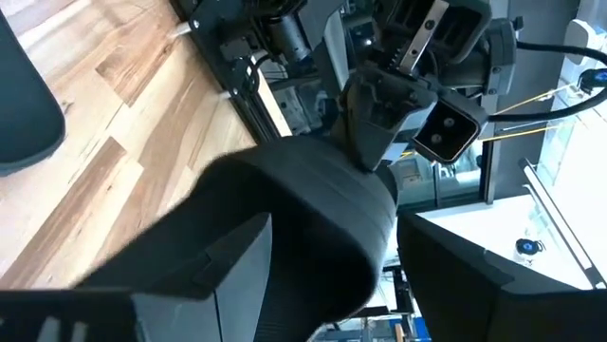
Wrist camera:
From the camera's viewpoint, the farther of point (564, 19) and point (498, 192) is point (498, 192).
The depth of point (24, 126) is 179 mm.
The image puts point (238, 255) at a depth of 72 mm.
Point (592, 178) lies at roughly 3288 mm from the camera.
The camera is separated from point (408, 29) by 218 mm.
